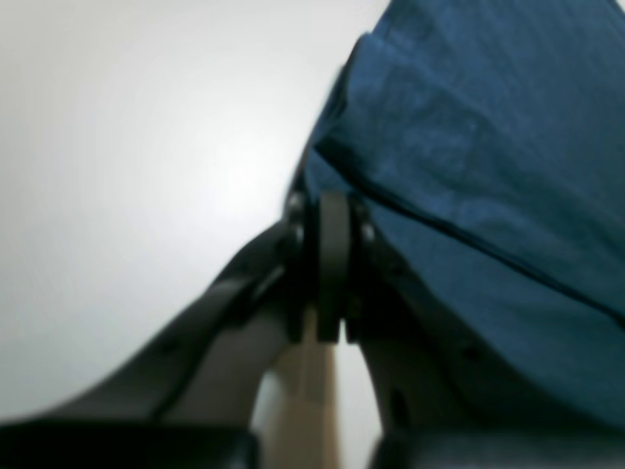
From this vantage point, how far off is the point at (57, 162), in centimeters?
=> 11.3
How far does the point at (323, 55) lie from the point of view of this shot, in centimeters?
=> 16.8
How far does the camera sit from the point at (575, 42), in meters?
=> 0.245
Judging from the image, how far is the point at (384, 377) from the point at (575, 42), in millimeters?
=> 287
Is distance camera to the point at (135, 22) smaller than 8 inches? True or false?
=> true
